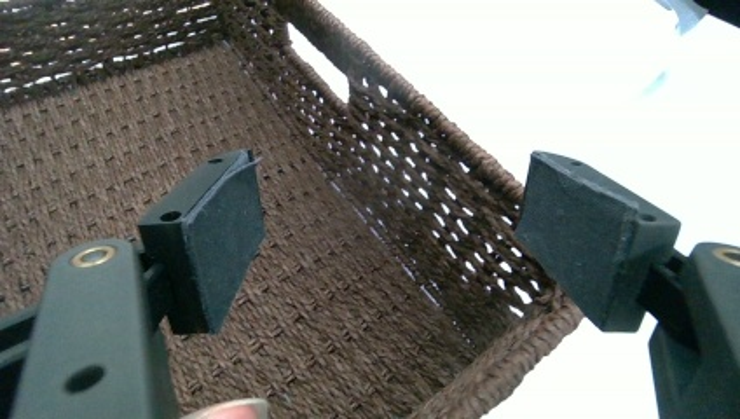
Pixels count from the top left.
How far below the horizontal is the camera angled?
55 degrees
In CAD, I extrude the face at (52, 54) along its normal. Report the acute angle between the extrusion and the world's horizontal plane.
11 degrees
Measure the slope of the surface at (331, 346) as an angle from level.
1 degree
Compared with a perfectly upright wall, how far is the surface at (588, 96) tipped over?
90 degrees
